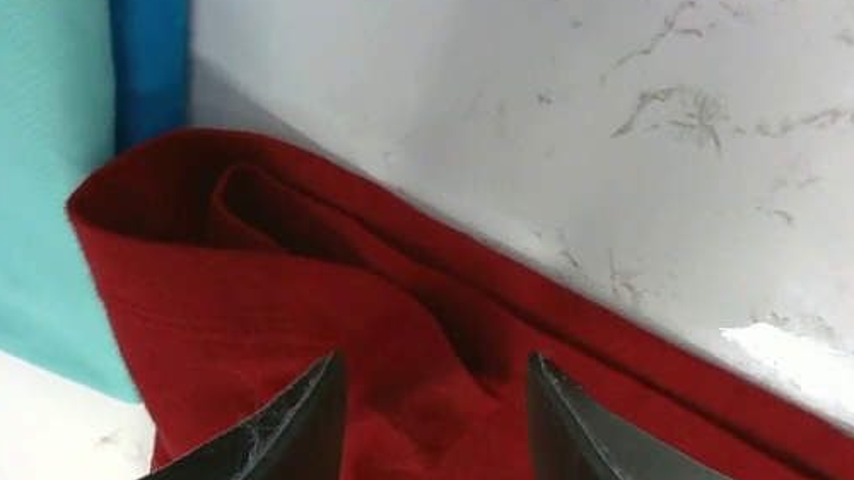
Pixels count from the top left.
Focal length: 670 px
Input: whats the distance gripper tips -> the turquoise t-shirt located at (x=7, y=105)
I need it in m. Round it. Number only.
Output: 0.11
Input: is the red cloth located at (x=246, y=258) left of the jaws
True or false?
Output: True
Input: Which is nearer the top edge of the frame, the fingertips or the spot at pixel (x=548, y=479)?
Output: The fingertips
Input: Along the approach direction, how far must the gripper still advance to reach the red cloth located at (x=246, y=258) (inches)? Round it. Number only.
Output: 1
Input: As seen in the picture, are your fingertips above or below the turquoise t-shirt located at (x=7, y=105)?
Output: Below
